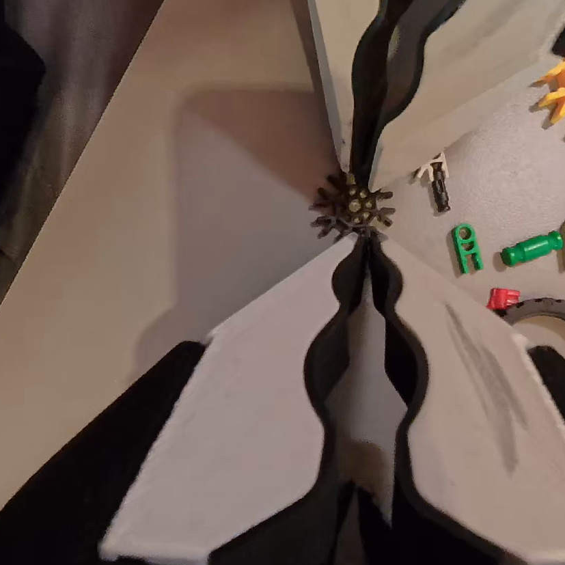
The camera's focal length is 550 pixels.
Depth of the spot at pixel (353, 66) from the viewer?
roughly 0.127 meters

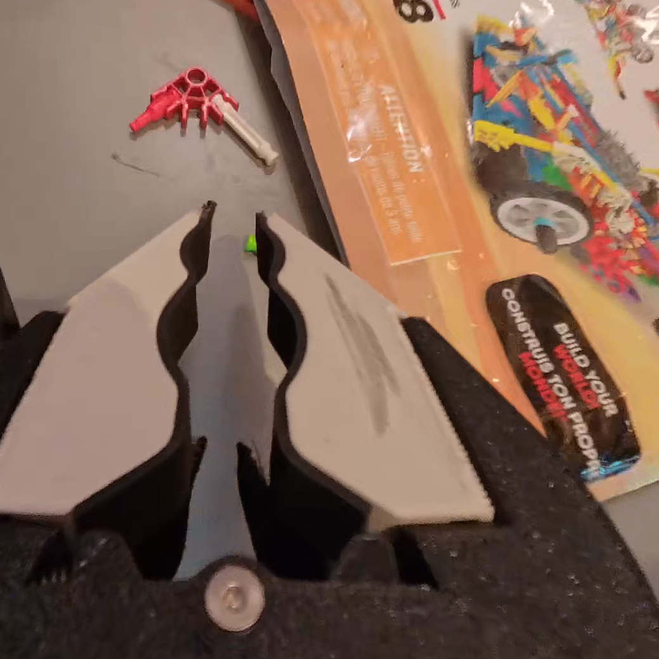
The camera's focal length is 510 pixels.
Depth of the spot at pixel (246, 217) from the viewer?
roughly 0.181 meters

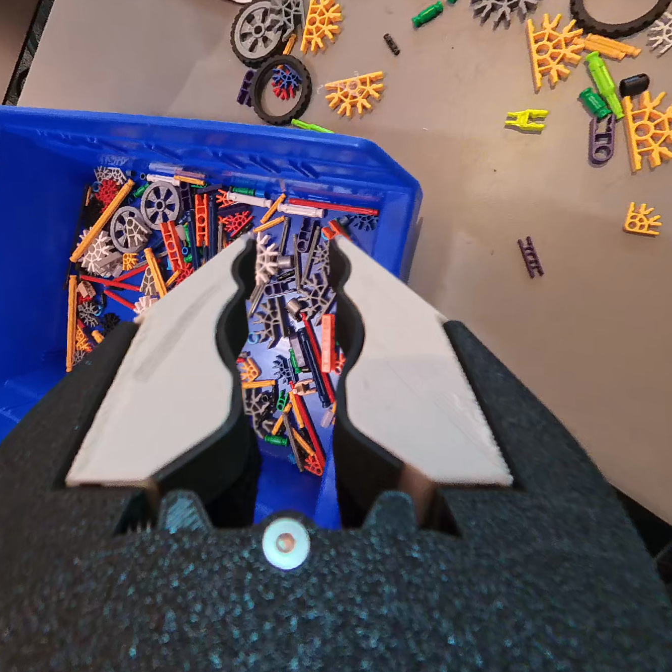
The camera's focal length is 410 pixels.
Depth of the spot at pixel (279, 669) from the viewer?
roughly 0.046 meters

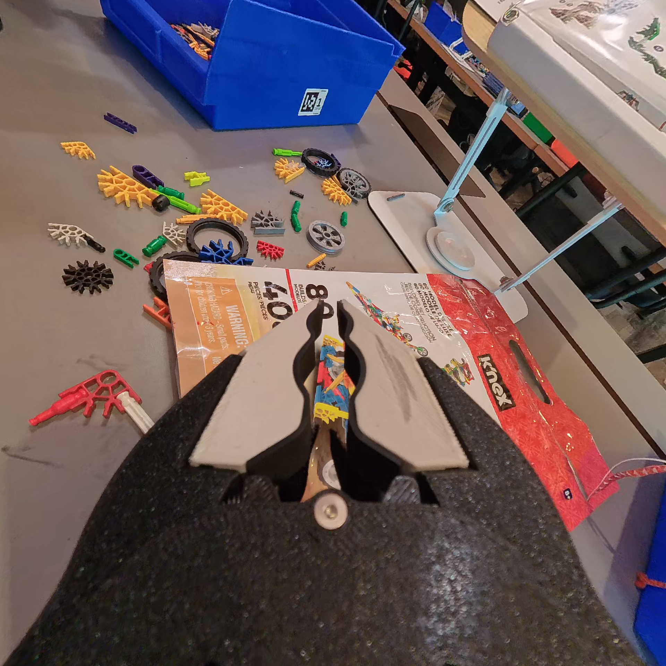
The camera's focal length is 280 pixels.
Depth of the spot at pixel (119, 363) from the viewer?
roughly 0.154 meters

